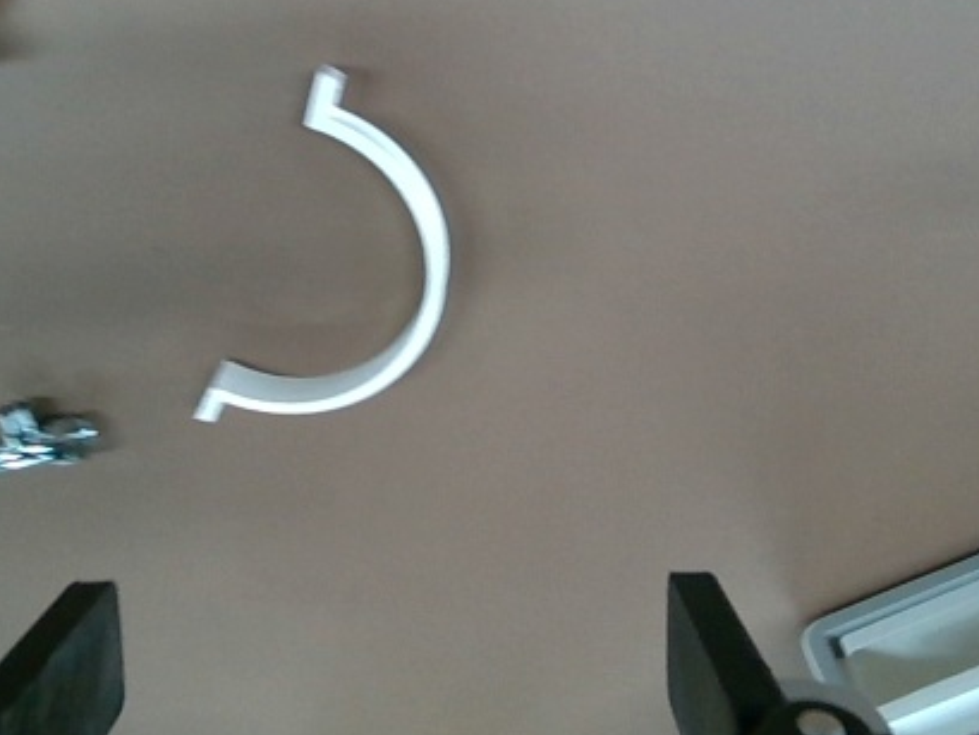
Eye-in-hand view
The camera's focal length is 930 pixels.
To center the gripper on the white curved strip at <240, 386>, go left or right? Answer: Left for the white curved strip at <240, 386>.
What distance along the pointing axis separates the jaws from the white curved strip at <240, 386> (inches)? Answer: I'd say 12 in.
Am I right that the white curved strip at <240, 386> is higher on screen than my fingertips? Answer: Yes.
